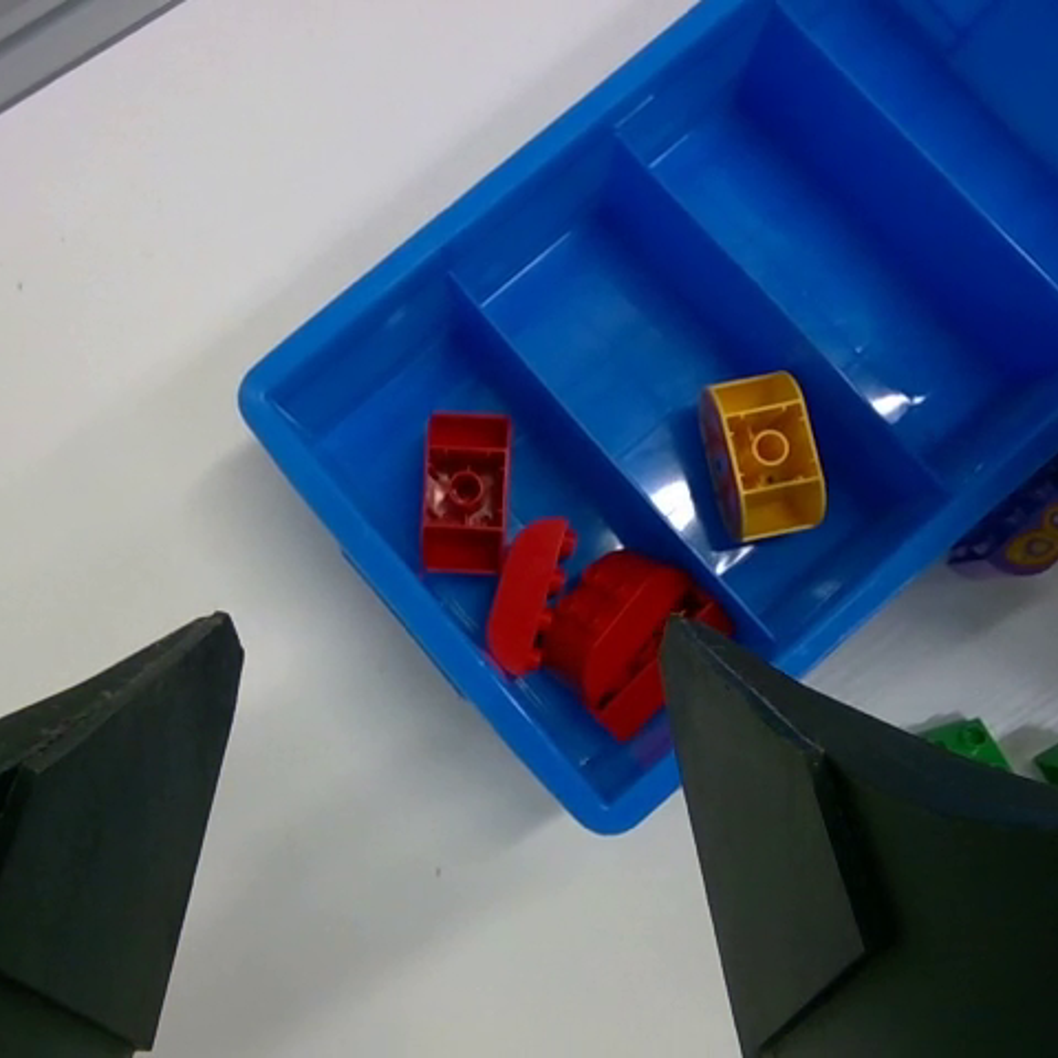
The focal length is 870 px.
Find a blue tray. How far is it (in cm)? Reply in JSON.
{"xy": [851, 197], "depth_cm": 36.3}
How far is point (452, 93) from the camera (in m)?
0.389
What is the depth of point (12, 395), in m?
0.381
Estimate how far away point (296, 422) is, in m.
0.300
